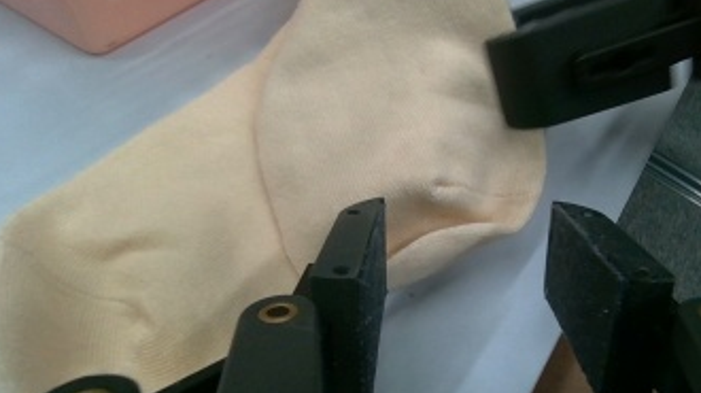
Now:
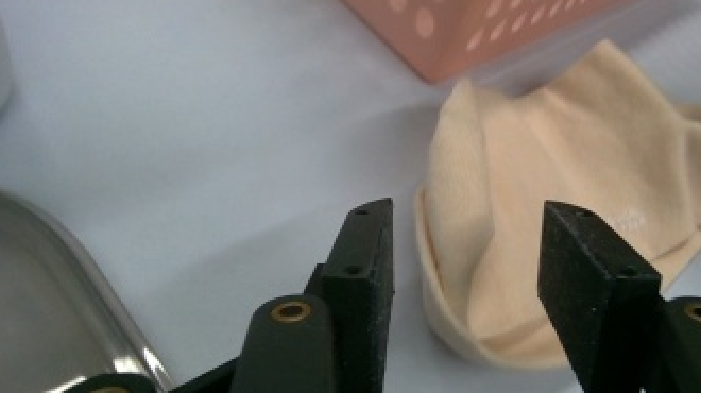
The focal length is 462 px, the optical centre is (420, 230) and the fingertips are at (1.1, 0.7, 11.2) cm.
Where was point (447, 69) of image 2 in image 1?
[98, 30]
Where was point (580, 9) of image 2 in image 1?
out of view
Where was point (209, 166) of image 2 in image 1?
out of view
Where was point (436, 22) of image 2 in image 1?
out of view
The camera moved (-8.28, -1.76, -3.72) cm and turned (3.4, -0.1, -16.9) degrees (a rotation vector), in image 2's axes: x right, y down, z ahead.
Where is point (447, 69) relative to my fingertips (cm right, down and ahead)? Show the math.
Match in image 1: (98, 30)
Lens distortion: small
Corrected for the turn = (98, 30) rotated by (-3.4, 0.1, 16.9) degrees = (174, -20)
Disparity in x = 174 - 447 = -273 px
Pixels from centre = 174 - 420 = -246 px
Depth = (focal length * move right - pixels from centre * move ahead) / disparity = (462 * (-8.28) - (-246) * (-3.72)) / (-273) = (-3825.36 - 915.12) / (-273) = -4740.48 / (-273) = 17.4 cm
Right of the camera = (x - centre x) * depth / focal length = (447 - 420) * 17.4 / 462 = 1.0 cm
Down from the camera = (y - centre y) * depth / focal length = (69 - 230) * 17.4 / 462 = -6.1 cm
From the fingertips = (right, down, depth) - fingertips = (1.0, -6.1, 17.4) - (1.1, 0.7, 11.2) = (-0.1, -6.8, 6.2) cm
Between the fingers? no
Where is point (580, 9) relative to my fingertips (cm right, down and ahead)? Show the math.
Match in image 1: out of view, so can't triangulate
Depth by eye ~ 24.1 cm
Right of the camera ~ 8.5 cm
Down from the camera ~ -11.6 cm
From the fingertips = (right, down, depth) - fingertips = (8.5, -11.6, 24.1) - (1.1, 0.7, 11.2) = (7.4, -12.3, 12.9) cm
Between the fingers? no
